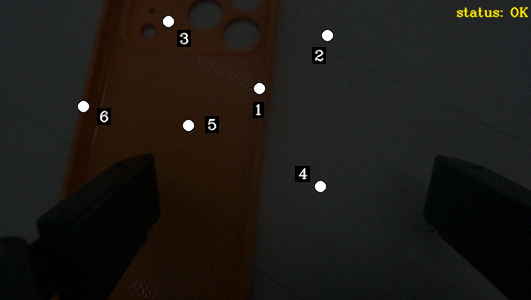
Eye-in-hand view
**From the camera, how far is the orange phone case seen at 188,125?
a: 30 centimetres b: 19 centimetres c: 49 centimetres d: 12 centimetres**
d

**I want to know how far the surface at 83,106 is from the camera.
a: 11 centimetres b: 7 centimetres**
a

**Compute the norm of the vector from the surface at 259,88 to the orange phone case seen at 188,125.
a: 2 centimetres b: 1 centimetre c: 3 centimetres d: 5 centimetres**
c

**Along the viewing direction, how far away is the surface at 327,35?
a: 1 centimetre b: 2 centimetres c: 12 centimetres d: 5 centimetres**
c

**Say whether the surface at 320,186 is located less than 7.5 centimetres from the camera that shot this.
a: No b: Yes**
a

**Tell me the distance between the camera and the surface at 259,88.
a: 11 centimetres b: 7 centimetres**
a

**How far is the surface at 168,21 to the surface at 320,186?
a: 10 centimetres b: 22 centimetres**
a

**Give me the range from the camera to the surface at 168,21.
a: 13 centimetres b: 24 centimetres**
a

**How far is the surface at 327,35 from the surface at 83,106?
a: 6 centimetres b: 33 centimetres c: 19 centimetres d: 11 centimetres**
d

